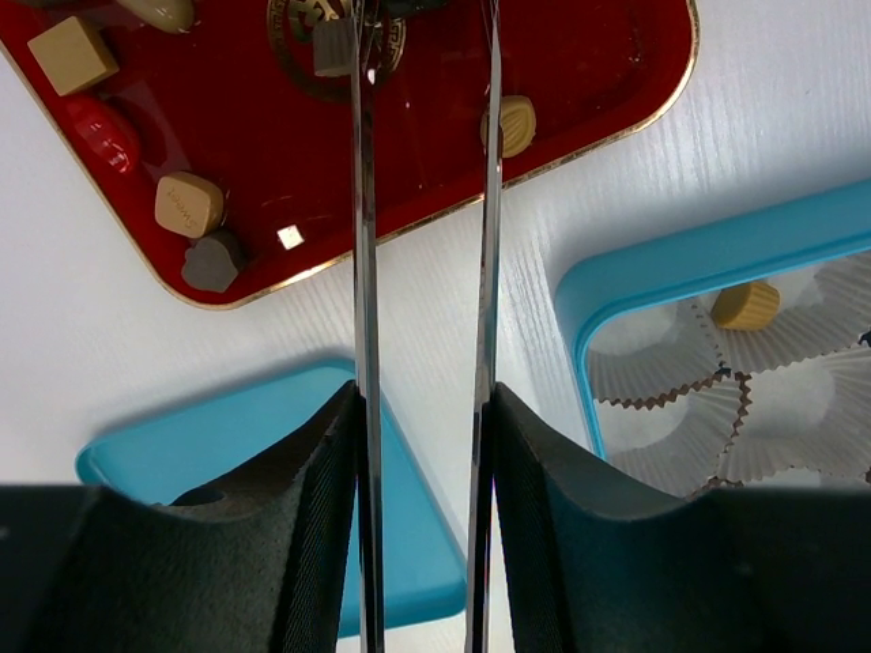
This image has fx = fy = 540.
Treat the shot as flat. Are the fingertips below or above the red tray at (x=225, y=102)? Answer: In the shot, the fingertips are below the red tray at (x=225, y=102).
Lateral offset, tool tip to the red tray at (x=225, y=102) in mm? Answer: 84 millimeters to the left, more or less.
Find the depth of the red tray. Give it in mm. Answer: 223 millimeters from the camera.
